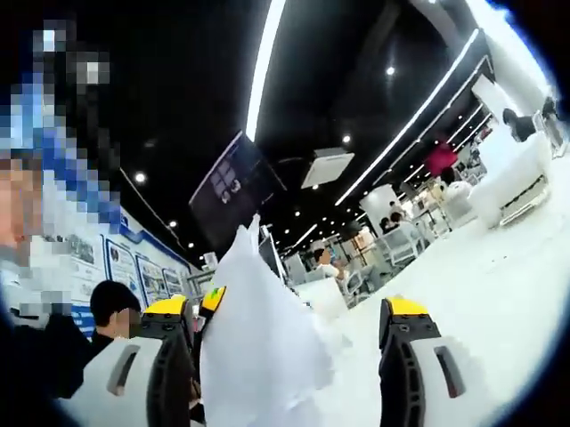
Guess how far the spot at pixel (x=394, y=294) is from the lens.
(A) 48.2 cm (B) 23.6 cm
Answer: (A)
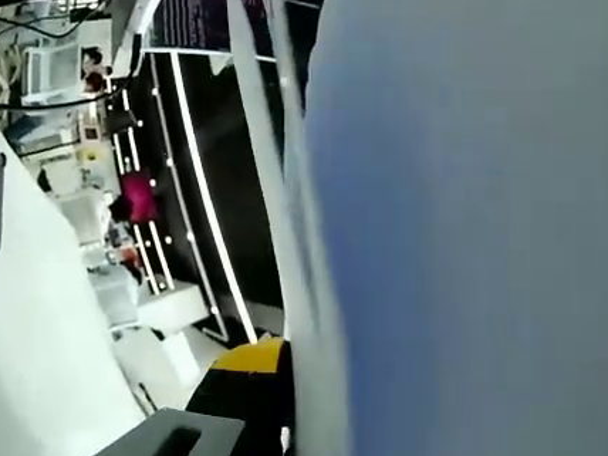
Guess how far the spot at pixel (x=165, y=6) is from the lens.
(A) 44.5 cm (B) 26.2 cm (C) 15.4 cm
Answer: (B)
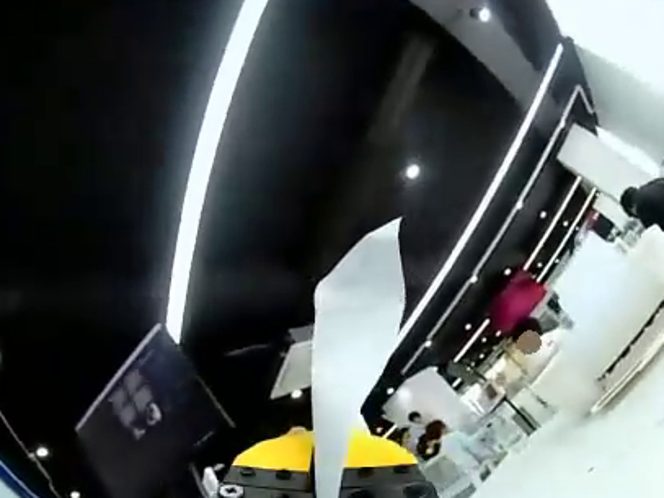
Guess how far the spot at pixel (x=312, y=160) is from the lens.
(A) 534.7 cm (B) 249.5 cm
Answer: (B)
